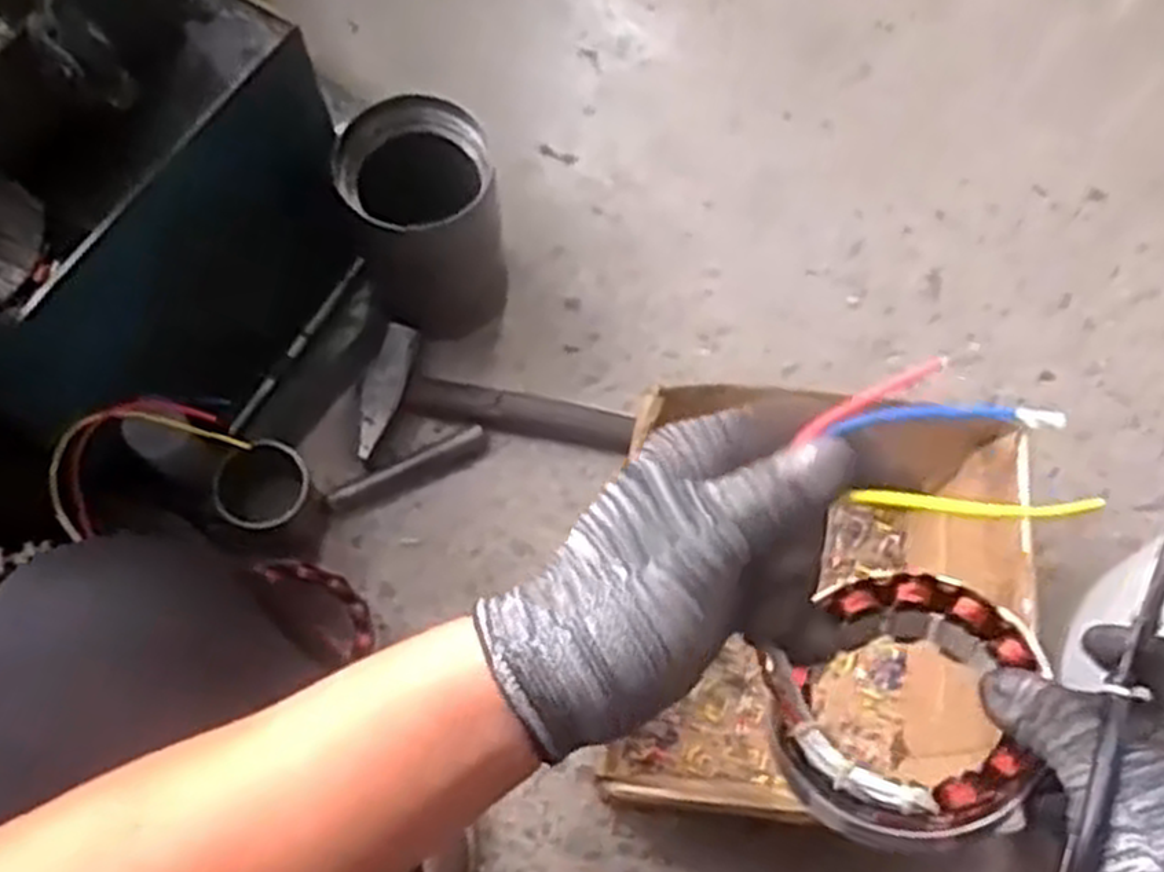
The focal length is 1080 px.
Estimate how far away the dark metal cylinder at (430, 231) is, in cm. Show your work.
Edge pixels: (387, 98), (468, 337)
Physical size ≈ 20.9 cm
Size in the image = √((468 - 387)² + (337 - 98)²) = 252 px
Depth = focal length × physical size / size in the image = 1080 × 20.9 / 252 = 89.6 cm
